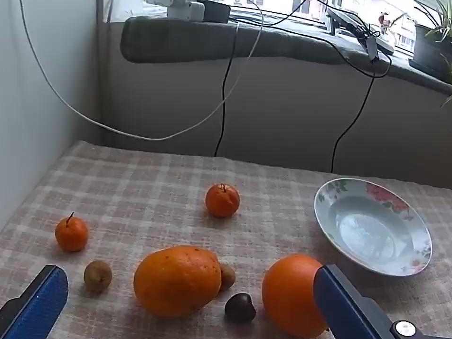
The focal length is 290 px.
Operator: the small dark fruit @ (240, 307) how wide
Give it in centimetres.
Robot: Roughly 2.7 centimetres.
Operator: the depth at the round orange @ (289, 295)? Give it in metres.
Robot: The depth is 0.210 metres.
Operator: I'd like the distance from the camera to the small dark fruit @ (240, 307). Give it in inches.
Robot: Approximately 9.2 inches.
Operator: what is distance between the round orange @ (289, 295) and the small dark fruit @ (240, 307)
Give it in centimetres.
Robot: About 4.7 centimetres.
